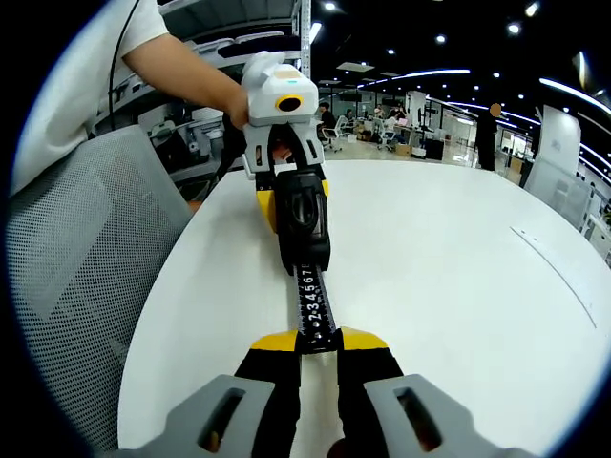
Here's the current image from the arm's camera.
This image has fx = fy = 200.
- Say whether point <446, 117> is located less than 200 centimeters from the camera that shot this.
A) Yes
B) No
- B
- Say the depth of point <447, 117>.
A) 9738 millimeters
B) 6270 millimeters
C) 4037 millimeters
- C
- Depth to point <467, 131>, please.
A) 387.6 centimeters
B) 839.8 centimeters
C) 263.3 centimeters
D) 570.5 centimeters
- A
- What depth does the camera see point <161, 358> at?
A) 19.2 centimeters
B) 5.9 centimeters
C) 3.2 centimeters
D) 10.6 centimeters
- D
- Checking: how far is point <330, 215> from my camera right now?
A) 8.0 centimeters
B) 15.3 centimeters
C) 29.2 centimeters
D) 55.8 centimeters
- C
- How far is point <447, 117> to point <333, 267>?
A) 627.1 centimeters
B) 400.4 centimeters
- A
